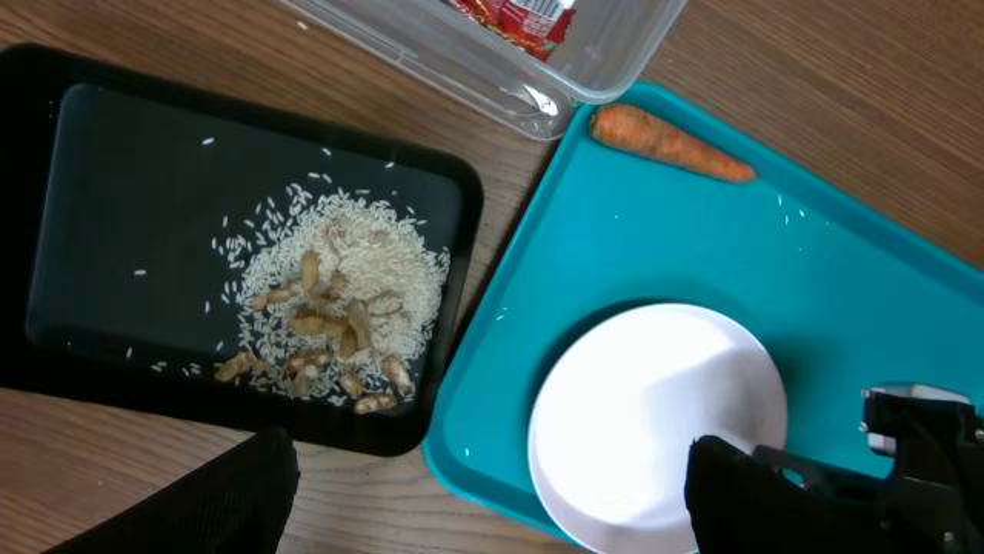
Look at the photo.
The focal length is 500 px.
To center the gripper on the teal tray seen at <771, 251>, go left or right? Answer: right
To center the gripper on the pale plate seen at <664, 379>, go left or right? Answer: right
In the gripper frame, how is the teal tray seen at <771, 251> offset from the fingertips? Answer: Right by 7.8 inches, down by 2.6 inches, forward by 10.2 inches.
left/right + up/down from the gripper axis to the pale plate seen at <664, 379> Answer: Right by 4.7 inches, down by 5.5 inches.
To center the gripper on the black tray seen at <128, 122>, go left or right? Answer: left
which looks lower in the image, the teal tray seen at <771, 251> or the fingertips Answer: The fingertips.
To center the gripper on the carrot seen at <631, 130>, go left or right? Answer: right
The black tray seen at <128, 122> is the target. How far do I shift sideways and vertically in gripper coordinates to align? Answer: Left by 8.7 inches, up by 1.0 inches.
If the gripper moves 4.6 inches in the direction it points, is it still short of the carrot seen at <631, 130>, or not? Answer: Yes.
